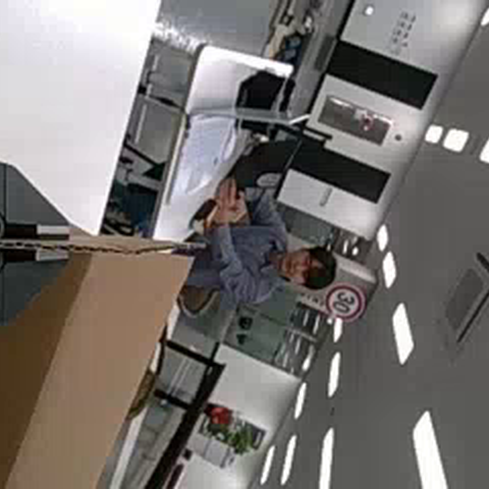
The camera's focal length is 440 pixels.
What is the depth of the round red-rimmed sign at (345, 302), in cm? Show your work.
True span: about 40.8 cm
Opposite edges: (327, 302), (363, 302)
Span in the image = 363 - 327 = 36 px
Depth = focal length * true span / span in the image = 440 * 40.8 / 36 = 498.7 cm
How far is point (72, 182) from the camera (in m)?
0.474
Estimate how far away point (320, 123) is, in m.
10.266
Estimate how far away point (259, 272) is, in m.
1.994
